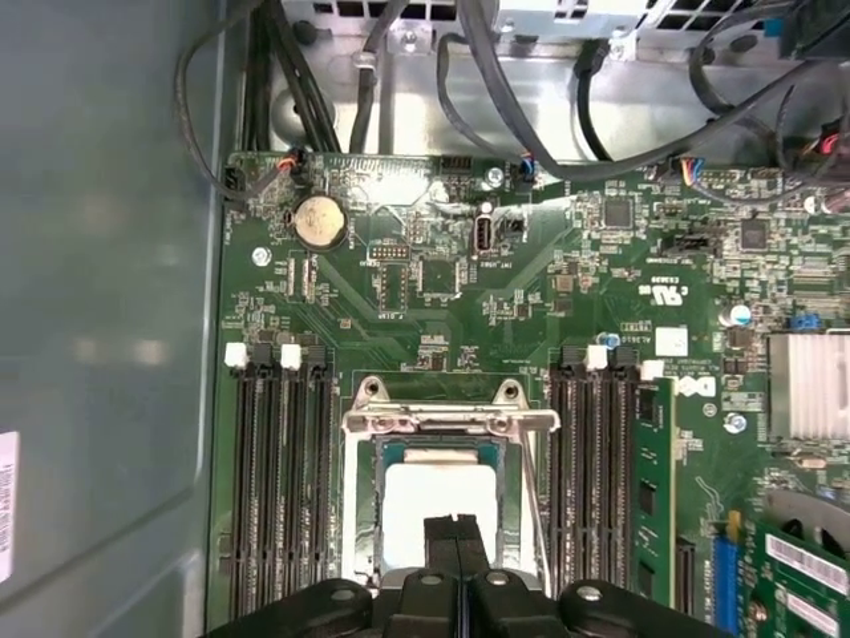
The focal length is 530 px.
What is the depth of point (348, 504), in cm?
20.6
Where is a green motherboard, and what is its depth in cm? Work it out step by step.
Position in the image: (615, 306)
Edges: (217, 389), (769, 398)
Apparent size = √((769 - 217)² + (398 - 389)²) = 552 px
True size ≈ 22.4 cm
Depth = focal length × true size / apparent size = 530 × 22.4 / 552 = 21.5 cm
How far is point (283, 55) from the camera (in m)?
0.227
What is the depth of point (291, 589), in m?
0.204
